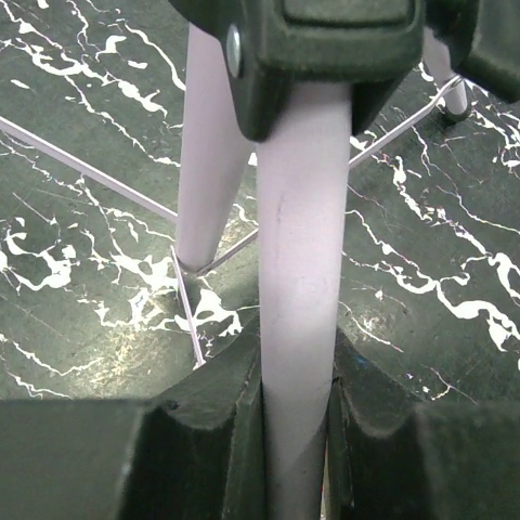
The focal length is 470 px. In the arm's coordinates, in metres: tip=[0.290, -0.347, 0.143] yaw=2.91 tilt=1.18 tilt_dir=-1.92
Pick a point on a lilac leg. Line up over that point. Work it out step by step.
Lilac leg: pixel (302, 157)
Where the gripper would land: (234, 355)
Offset right in the image ~ -0.025 m (as if seen from straight overhead; perspective puts the point's pixel right of the landing spot)
Offset up in the image ~ 0.004 m
Image right, in the arm's axes = (cos(yaw), sin(yaw)) = (cos(2.91), sin(2.91)) = (-0.973, 0.230)
Image up, in the arm's axes = (-sin(yaw), cos(yaw)) = (-0.230, -0.973)
Move = offset right * image right + offset up * image up = -0.025 * (-0.973, 0.230) + 0.004 * (-0.230, -0.973) = (0.023, -0.010) m
Goal = tip + move = (0.290, -0.347) + (0.023, -0.010) = (0.313, -0.357) m
Length of the move = sqrt(0.023**2 + (-0.010)**2) = 0.025 m
Already lined up (within 0.02 m)? 0.025 >= 0.02, so no
